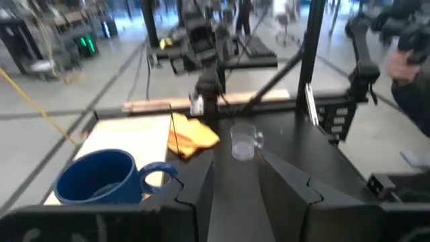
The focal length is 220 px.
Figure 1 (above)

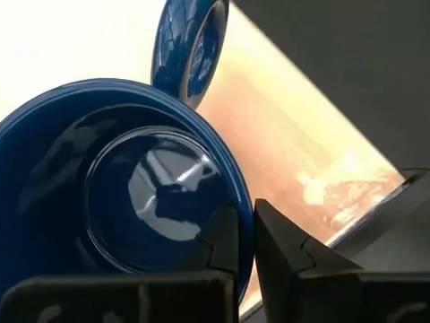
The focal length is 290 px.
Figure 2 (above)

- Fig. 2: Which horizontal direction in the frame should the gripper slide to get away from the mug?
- Right
